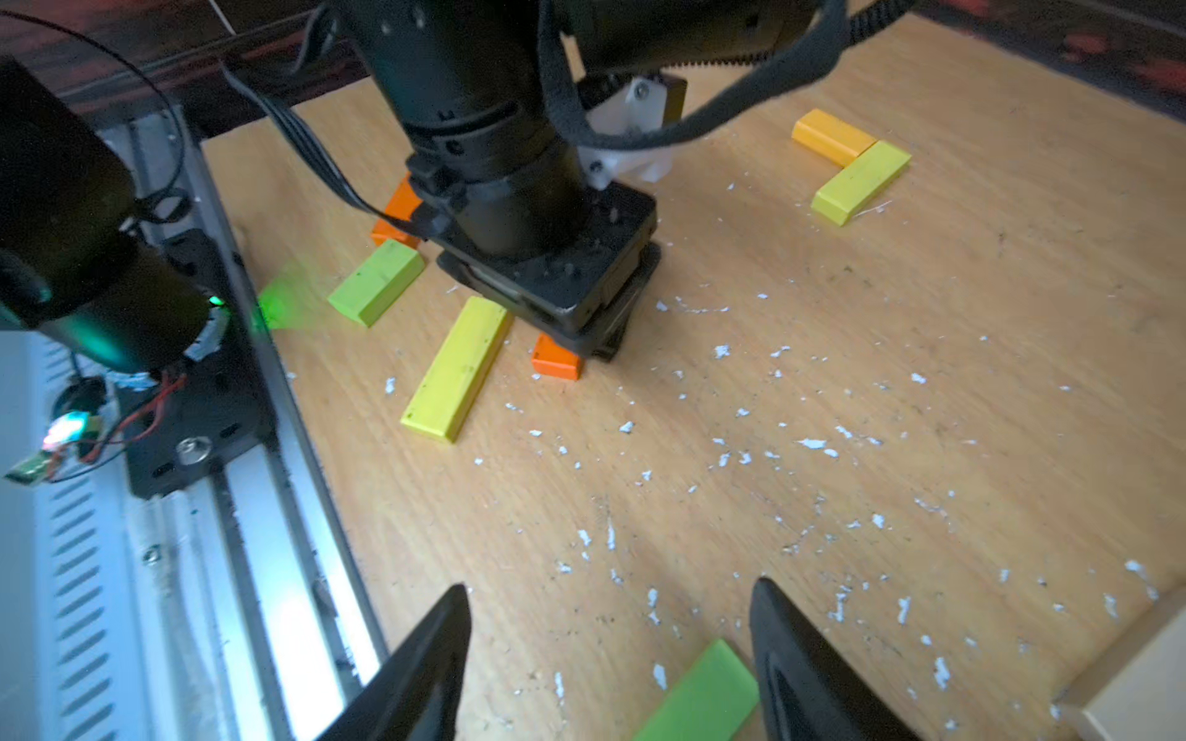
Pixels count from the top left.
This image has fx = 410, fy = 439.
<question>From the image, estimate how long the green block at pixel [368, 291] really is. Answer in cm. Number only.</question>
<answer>6.3</answer>
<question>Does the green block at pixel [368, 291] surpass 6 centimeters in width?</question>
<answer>No</answer>
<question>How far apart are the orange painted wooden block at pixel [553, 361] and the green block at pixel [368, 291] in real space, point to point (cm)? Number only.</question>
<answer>14.2</answer>
